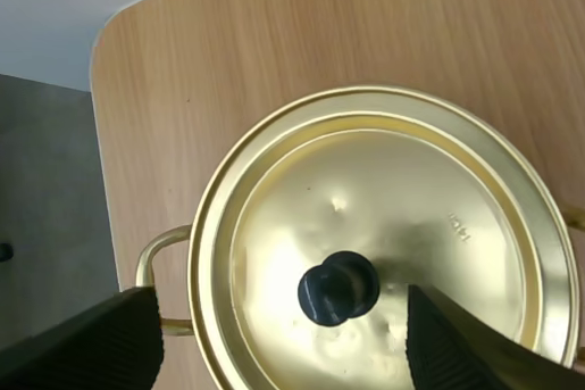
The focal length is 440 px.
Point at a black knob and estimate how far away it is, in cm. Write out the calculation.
Pixel: (339, 289)
Opposite edges: (301, 307), (374, 270)
Apparent span = sqrt((374 - 301)^2 + (307 - 270)^2) = 82 px
Real span ≈ 3.2 cm
Distance = focal length * real span / apparent span = 440 * 3.2 / 82 = 17.2 cm
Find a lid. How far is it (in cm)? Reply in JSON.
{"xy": [389, 175], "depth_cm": 18.6}
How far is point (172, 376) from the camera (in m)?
0.32
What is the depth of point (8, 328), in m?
1.54
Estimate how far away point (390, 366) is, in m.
0.18
